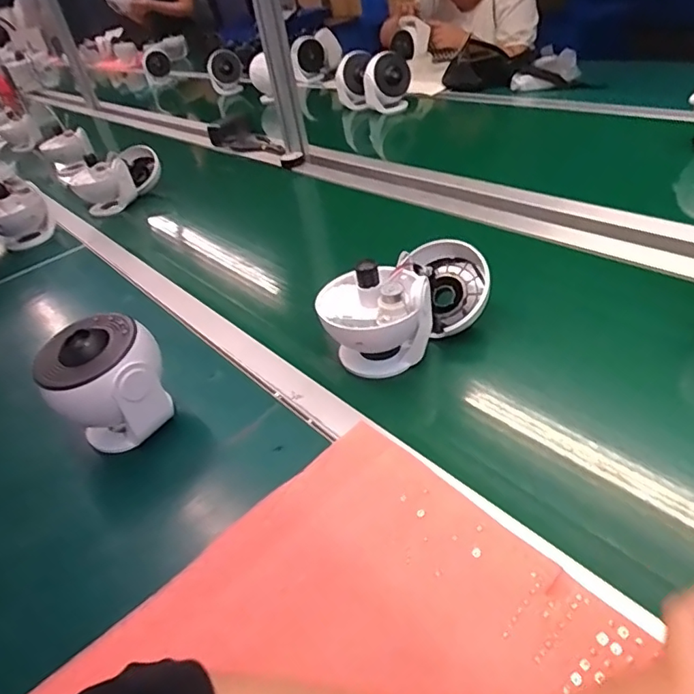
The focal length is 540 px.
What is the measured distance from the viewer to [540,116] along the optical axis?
6.590 ft

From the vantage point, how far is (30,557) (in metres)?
0.489

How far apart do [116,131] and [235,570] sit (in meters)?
2.309

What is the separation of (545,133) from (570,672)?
2142mm

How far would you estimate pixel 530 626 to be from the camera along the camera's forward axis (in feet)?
1.152

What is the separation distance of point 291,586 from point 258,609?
28 mm

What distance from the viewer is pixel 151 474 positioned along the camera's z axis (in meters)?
0.537

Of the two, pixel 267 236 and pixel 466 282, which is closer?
pixel 466 282

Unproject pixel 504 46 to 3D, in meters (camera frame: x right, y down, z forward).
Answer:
(0.495, -0.943, 1.686)

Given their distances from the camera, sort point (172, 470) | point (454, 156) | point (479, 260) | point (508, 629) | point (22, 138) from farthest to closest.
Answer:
point (454, 156)
point (22, 138)
point (479, 260)
point (172, 470)
point (508, 629)

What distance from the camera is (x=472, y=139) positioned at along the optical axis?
2076 millimetres

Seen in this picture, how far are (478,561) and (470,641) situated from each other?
0.056m

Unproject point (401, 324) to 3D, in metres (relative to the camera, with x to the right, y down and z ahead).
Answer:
(0.055, -0.022, 0.542)

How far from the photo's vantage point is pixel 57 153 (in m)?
1.453

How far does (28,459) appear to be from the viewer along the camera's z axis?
58.1 cm

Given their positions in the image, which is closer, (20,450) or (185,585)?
(185,585)

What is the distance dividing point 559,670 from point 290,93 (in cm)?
111.0

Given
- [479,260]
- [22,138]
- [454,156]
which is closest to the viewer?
[479,260]

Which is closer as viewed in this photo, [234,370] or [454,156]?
[234,370]

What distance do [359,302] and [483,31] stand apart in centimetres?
152.1

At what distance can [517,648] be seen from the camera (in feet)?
1.128

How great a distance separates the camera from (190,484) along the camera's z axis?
0.522 m

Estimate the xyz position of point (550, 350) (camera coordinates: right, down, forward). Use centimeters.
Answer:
(30.3, 0.5, 80.2)
